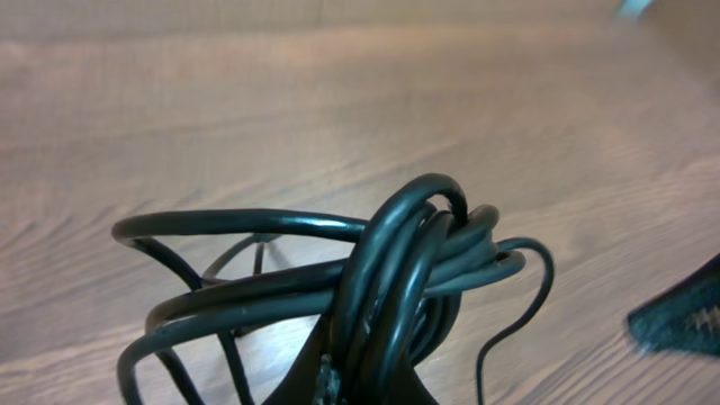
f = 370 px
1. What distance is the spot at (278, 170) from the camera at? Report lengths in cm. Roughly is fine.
Estimated at 42 centimeters.
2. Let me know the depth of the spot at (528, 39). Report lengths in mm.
The depth is 652 millimeters.
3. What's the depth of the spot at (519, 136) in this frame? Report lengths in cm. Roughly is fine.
That's 52 centimeters.
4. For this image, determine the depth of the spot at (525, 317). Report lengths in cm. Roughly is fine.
39 centimeters or so.
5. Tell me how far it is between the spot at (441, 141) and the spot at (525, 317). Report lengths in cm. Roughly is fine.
Estimated: 24 centimeters.
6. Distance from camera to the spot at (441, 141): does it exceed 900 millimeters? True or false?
False.
